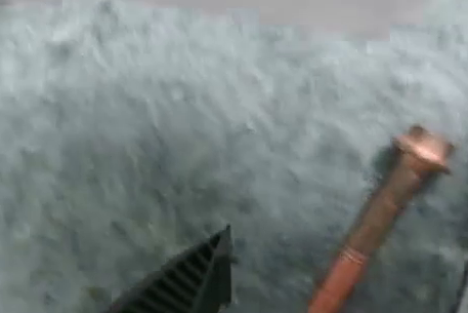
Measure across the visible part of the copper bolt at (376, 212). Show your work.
Real span ≈ 6.7 cm
Opposite edges: (312, 295), (437, 135)
Span in pixels = sqrt((437 - 312)^2 + (295 - 135)^2) = 203 px
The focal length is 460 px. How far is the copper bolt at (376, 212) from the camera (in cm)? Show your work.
Distance = focal length * real span / span in pixels = 460 * 6.7 / 203 = 15.2 cm
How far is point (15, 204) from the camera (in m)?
0.184
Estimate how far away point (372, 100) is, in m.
0.149
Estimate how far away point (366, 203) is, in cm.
15.1
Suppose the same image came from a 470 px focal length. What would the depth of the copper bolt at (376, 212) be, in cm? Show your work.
Distance = focal length * real span / span in pixels = 470 * 6.7 / 203 = 15.5 cm
